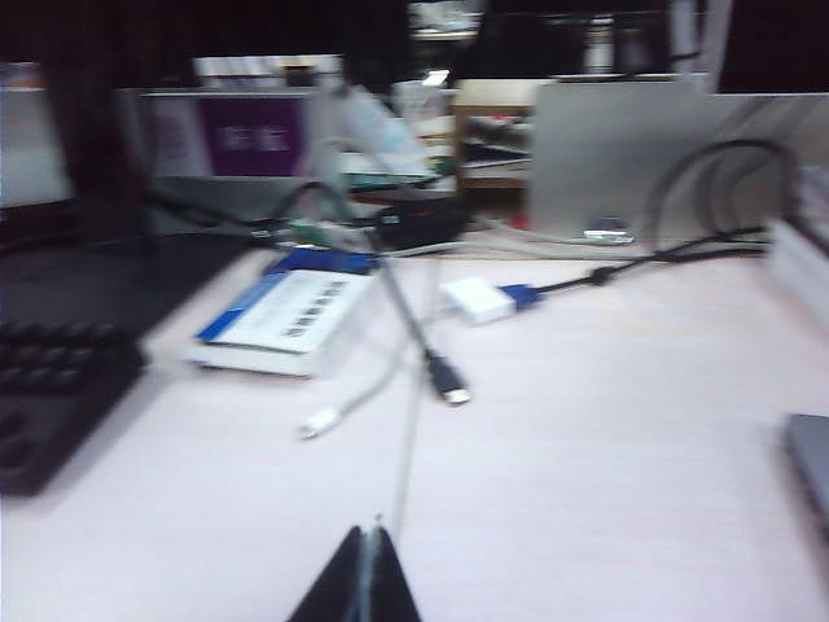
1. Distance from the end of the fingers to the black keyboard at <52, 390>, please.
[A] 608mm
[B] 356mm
B
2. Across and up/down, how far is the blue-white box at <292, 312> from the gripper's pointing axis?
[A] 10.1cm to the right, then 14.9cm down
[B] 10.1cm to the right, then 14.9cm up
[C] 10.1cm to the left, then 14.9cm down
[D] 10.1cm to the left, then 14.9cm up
C
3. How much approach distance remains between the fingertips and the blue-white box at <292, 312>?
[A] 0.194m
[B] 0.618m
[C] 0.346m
C
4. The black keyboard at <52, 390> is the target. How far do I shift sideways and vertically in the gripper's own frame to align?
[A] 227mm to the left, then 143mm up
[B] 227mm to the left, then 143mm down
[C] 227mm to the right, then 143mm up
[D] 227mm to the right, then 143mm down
B
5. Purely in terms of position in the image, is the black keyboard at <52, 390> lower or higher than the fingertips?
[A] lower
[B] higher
B
